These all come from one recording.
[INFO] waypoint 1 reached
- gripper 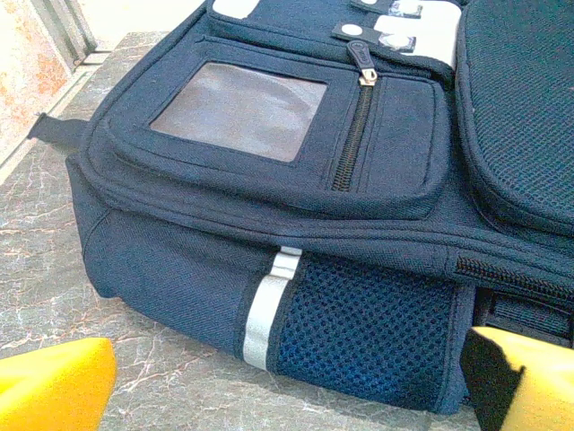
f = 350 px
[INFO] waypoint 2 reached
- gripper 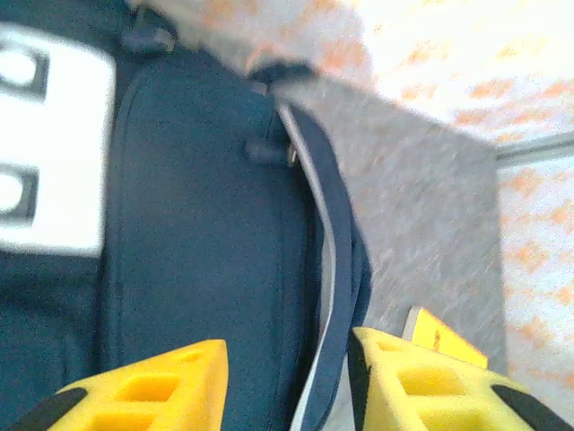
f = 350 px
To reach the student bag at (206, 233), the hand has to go left.
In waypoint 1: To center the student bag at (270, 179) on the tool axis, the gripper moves 1 cm left and 2 cm up.
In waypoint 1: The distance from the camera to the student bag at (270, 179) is 16 cm.
